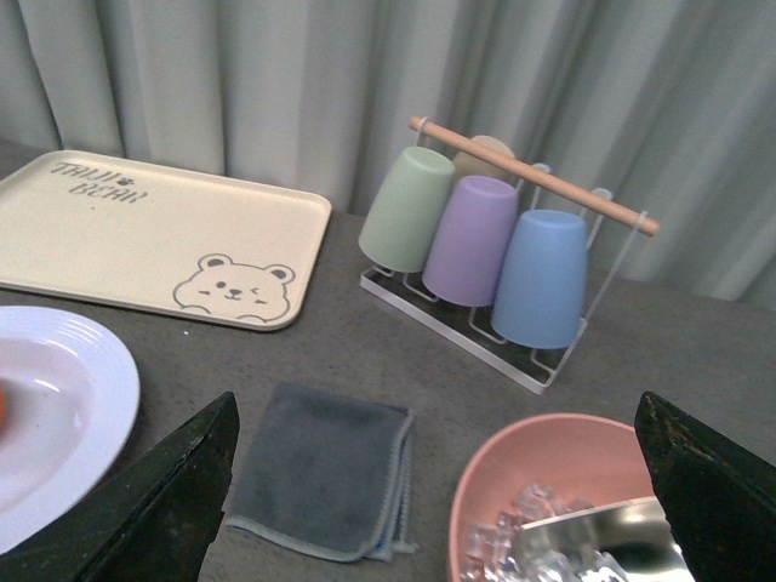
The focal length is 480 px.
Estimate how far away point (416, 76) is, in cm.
57.5
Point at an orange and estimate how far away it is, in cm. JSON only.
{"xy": [4, 409], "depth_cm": 36.8}
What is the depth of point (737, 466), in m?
0.076
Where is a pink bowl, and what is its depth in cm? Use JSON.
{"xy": [546, 466], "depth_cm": 34.1}
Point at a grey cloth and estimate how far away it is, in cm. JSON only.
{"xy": [321, 474], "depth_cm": 36.0}
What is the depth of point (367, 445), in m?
0.380
